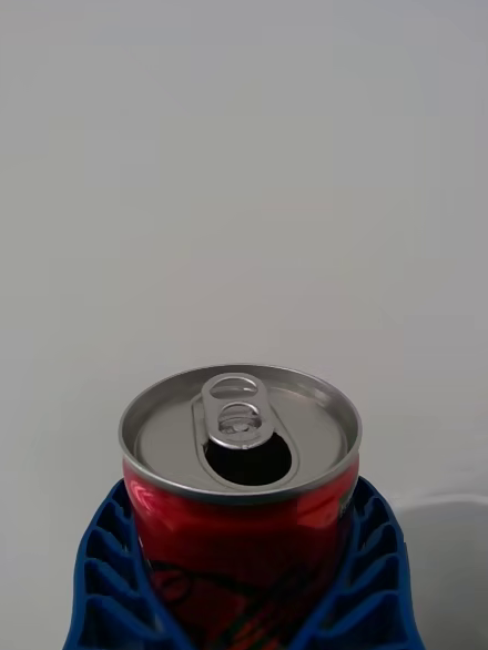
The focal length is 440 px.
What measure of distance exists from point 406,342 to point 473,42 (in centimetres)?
20.7

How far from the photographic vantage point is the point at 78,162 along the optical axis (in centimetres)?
36.4

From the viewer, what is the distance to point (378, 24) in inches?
12.21

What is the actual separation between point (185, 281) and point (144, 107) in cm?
14.5

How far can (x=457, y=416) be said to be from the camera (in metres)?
0.28

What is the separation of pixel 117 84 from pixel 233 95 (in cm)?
9.9

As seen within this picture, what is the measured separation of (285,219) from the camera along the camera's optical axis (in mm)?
327

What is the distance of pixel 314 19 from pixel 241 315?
0.23 metres

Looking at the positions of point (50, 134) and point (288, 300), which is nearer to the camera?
point (288, 300)

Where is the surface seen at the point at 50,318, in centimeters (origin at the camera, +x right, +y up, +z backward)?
(-16.7, 0.5, -37.4)

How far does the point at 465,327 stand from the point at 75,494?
338mm

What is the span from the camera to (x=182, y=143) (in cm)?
34.6

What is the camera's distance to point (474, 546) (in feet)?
0.90

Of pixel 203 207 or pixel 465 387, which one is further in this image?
pixel 203 207

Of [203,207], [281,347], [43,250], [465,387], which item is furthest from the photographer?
[43,250]

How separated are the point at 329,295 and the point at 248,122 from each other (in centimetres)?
14.8

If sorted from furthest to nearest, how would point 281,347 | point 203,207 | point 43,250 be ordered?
point 43,250, point 203,207, point 281,347

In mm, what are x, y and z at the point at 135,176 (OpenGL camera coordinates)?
(-89, 121, -356)

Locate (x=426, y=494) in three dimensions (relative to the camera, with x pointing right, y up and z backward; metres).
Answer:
(0.125, -0.116, -0.295)

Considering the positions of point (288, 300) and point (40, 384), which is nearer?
point (288, 300)

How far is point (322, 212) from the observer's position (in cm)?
31.9

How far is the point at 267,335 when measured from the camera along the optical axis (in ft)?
1.06

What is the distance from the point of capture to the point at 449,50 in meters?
0.30
